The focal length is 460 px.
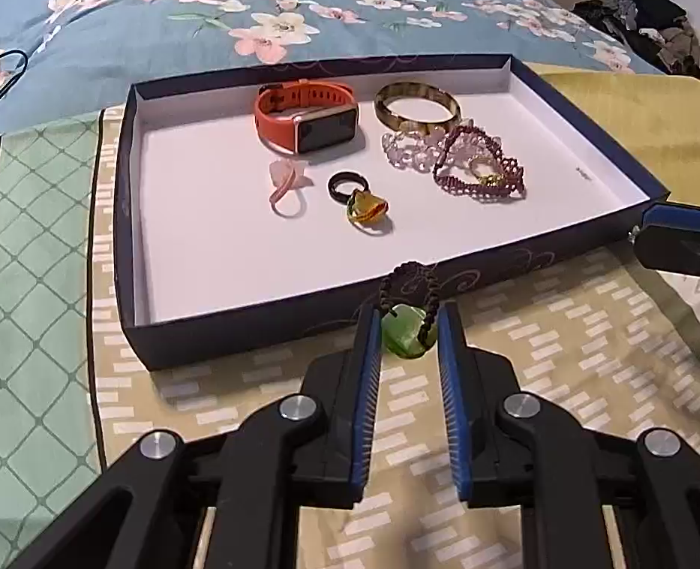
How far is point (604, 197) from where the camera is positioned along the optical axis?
0.269m

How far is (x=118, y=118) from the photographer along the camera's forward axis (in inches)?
10.76

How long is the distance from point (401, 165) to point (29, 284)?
0.220 m

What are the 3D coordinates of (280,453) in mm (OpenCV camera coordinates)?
(-12, 29, 75)

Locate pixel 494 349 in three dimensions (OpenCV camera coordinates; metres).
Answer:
(0.063, 0.030, 0.196)

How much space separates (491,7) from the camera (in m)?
0.772

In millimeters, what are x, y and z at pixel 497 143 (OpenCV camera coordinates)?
(94, -89, 273)

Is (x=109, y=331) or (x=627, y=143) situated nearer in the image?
(x=109, y=331)

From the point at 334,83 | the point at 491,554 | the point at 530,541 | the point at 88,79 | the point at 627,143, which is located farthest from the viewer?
the point at 88,79

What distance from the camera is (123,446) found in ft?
0.506

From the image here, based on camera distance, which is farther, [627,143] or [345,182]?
[627,143]

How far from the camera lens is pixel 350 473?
7.6 cm

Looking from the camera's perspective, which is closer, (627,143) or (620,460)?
(620,460)

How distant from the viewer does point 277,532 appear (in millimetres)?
60

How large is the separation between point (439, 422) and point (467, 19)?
0.745 m

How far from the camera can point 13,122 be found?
36.6cm

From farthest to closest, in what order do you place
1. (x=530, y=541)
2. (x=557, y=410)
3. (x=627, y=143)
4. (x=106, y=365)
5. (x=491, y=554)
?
(x=627, y=143) → (x=106, y=365) → (x=491, y=554) → (x=557, y=410) → (x=530, y=541)

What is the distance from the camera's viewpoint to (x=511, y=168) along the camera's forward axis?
10.55 inches

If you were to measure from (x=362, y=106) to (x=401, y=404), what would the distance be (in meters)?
0.213

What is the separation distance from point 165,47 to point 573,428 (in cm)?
53.0

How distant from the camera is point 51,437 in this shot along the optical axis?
0.149m

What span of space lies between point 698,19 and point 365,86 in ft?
5.696

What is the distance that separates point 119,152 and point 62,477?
0.156m
